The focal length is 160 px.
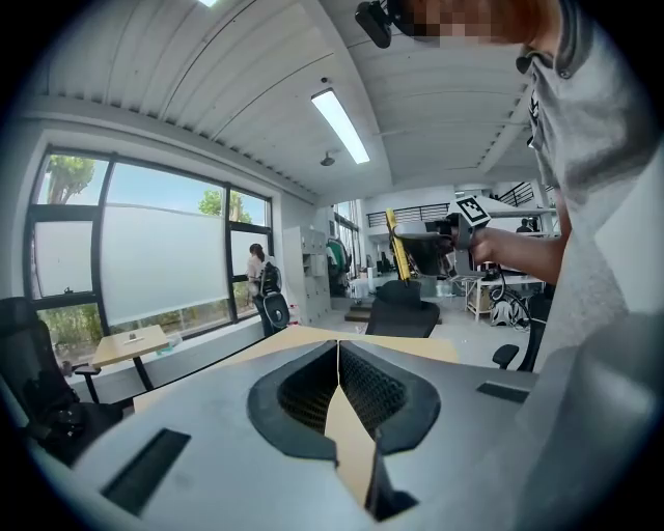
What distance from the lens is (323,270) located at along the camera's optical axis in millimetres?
2766

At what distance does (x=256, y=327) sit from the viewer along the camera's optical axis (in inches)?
84.54

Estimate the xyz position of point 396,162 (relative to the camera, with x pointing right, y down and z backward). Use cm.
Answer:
(101.1, -178.6, -231.3)

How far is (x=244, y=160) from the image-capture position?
1786 mm

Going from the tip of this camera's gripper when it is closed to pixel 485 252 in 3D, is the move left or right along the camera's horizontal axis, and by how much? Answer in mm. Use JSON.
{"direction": "right", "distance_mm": 254}

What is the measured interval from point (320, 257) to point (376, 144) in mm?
1922

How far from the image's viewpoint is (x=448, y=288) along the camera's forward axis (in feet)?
11.31

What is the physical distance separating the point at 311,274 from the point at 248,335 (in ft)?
4.58

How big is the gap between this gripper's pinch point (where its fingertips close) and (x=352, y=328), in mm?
2578

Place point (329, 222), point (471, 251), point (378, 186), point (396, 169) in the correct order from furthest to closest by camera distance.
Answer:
point (329, 222) > point (378, 186) > point (396, 169) > point (471, 251)

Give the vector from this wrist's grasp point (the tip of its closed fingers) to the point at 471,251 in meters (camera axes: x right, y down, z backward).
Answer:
(0.230, -0.082, -0.122)

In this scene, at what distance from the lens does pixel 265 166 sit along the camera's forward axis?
2.14 meters

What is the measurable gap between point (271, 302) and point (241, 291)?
72.7 cm

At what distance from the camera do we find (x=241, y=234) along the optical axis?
86.27 inches

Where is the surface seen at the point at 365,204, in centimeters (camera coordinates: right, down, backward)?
(87.3, -191.6, -462.3)

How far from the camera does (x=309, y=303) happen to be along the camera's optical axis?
2622 mm

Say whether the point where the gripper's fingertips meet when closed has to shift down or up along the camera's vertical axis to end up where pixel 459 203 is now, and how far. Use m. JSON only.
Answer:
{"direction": "up", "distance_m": 0.171}

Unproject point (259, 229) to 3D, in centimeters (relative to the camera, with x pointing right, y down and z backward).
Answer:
(-130.6, -63.8, -249.3)

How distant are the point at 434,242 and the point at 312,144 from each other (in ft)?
7.62

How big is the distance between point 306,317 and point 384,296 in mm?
1809

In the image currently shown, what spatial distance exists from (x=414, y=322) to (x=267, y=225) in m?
2.71

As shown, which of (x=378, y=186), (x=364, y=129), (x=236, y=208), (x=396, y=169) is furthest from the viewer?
(x=378, y=186)

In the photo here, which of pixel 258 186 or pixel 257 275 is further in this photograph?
pixel 258 186

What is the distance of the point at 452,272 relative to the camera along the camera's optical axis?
24.2cm

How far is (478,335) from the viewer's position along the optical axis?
63.84 inches

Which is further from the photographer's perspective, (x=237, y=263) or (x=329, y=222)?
(x=329, y=222)

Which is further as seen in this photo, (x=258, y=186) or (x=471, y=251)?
(x=258, y=186)
